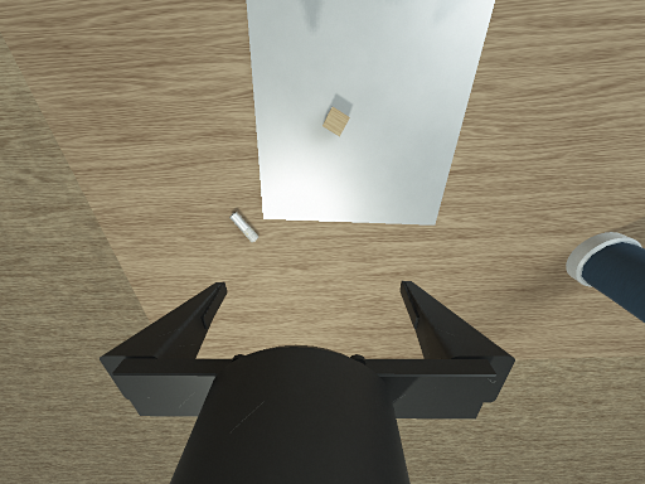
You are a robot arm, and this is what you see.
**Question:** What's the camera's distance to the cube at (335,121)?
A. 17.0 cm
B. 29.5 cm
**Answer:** B

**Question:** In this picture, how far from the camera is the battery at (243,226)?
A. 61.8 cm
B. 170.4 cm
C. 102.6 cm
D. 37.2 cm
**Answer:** D

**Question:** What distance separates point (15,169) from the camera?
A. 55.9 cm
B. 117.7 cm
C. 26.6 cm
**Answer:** B

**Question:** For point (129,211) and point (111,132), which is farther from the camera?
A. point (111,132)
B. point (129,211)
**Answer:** B

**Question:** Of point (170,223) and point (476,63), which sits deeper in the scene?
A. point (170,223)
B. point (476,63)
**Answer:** A

